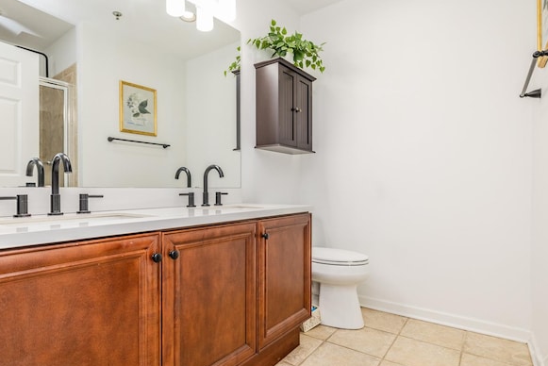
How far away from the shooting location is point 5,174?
118 cm

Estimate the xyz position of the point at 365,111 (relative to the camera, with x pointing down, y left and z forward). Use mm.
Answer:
(-562, -721, 2550)

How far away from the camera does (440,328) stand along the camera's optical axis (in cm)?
216

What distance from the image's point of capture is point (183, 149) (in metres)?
1.87

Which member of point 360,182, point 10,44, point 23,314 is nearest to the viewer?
point 23,314

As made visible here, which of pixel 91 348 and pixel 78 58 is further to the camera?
pixel 78 58

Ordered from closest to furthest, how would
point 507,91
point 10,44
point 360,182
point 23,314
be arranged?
point 23,314
point 10,44
point 507,91
point 360,182

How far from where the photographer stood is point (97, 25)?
150 centimetres

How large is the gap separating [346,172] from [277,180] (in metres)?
0.57

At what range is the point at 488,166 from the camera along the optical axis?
209 centimetres

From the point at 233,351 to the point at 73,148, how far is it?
112cm

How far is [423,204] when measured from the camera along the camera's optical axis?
2.31m

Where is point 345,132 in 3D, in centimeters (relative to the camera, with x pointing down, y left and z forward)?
(-41, -59, 264)

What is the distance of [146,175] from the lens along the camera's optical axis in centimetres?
167

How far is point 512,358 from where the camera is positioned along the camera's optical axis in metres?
1.78

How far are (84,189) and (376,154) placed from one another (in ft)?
6.53

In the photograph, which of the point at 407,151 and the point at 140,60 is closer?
the point at 140,60

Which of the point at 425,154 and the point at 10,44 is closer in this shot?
the point at 10,44

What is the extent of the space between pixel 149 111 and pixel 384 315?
212 cm

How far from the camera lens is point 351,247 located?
2.61 meters

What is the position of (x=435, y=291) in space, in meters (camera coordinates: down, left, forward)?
(0.76, -1.13, 2.26)

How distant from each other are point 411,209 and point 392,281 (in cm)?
56

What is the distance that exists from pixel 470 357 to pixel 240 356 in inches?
52.1
